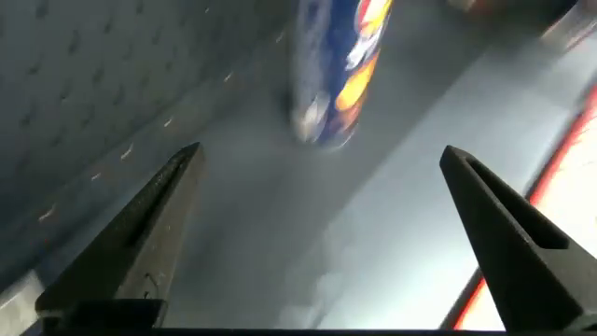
- Tell which is farther away: pixel <270, 123> or pixel <31, 202>. Reply in plain English.
- Pixel <270, 123> is deeper.
- How far off is pixel <31, 202> from pixel <475, 291> (metres)? Reply in plain English.
- That's roughly 0.339 metres.
- Find the depth of pixel <362, 140>. (Unit: metres) Reply in plain English.
- I'd say 0.302 metres.
- So how far away from us is pixel <129, 169> in this picture (metres)? Reply in plain English.
- It's 0.264 metres away.
- Between pixel <475, 291> and pixel <568, 30>, which is further from where the shot was taken? Reply in plain English.
- It's pixel <568, 30>.
- Estimate depth: pixel <530, 91>. (Unit: metres) Reply in plain English.
- Its depth is about 0.339 metres.
- Roughly how far is pixel <530, 91> from pixel <568, 30> in the actual scene (metres)? Reply in plain English.
- About 0.087 metres, straight-line.
